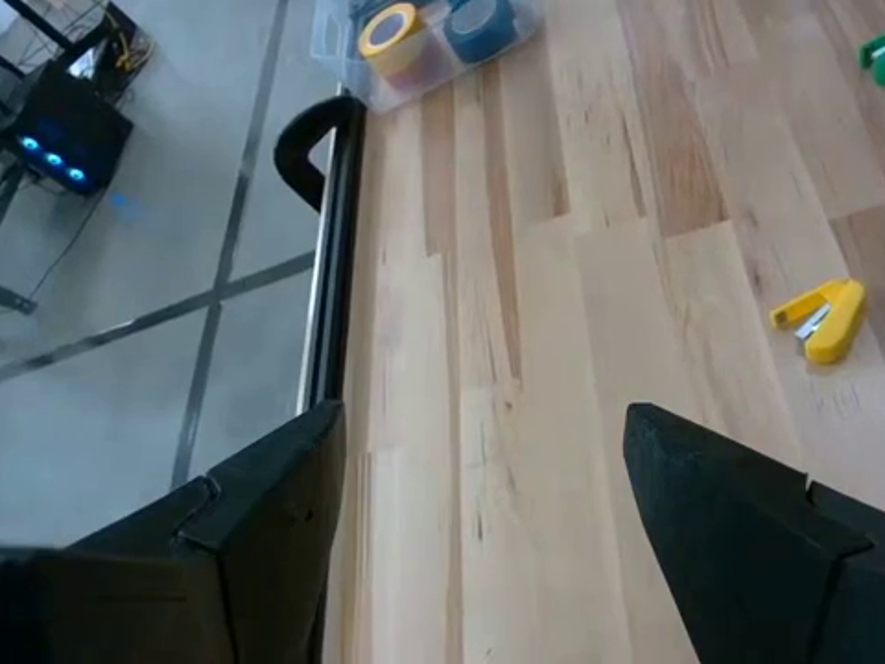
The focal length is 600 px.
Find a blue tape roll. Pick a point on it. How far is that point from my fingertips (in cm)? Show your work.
Where the fingertips would meet: at (496, 442), depth ≈ 11.0 cm
Blue tape roll: at (480, 34), depth ≈ 50.3 cm
Forward = object depth − fingertip depth = 50.3 − 11.0 = 39.3 cm
Right of the fingertips ≈ 2.3 cm
Down from the fingertips ≈ -27.6 cm
Straight-line distance = √(forward² + right² + down²) = √(39.3² + 2.3² + (-27.6)²) = 48.1 cm
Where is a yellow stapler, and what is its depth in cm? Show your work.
Location: (828, 307)
Opposite edges: (811, 292), (842, 354)
Apparent span = √((842 − 811)² + (354 − 292)²) = 69 px
True span ≈ 3.3 cm
Depth = focal length × true span / apparent span = 600 × 3.3 / 69 = 28.7 cm
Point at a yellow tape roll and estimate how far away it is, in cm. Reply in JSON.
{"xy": [389, 48], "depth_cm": 51.6}
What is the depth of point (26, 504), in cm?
220.3
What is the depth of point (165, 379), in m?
2.110
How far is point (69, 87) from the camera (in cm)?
301.0
